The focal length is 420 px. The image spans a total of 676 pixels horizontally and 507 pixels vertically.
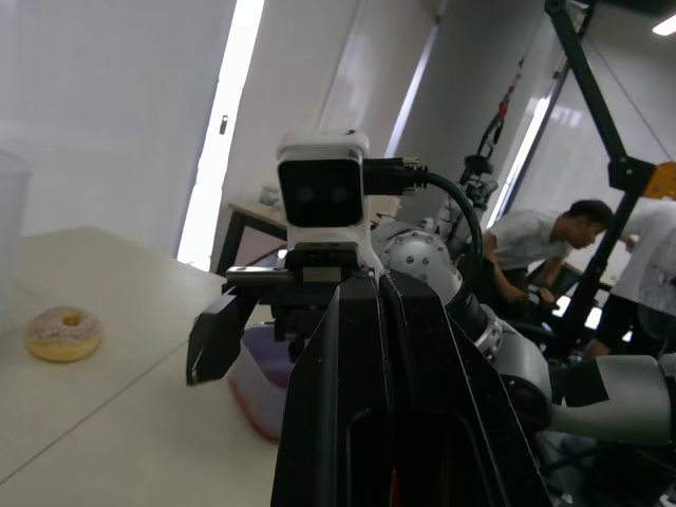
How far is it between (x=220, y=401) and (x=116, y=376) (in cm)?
12.1

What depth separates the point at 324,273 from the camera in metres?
0.208

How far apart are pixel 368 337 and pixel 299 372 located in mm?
13

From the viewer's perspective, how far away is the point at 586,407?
0.322 meters

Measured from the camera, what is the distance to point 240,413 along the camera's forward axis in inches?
18.96

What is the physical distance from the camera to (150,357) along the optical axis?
52.3 cm

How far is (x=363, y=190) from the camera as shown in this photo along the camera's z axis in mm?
208

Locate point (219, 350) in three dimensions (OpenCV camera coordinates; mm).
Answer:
(-50, 40, 173)

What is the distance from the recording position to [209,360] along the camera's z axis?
165 mm

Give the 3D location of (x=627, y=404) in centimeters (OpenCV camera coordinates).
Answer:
(22.0, 11.5, 31.4)

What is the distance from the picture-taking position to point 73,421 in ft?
1.299

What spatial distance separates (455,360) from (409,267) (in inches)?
9.24

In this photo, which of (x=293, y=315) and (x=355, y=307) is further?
(x=293, y=315)

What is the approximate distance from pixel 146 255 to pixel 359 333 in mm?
835

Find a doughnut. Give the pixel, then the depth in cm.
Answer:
[64, 333], 46.3 cm

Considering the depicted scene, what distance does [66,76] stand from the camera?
0.823 metres

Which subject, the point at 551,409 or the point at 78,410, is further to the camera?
the point at 78,410

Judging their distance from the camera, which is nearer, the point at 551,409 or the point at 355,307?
the point at 355,307
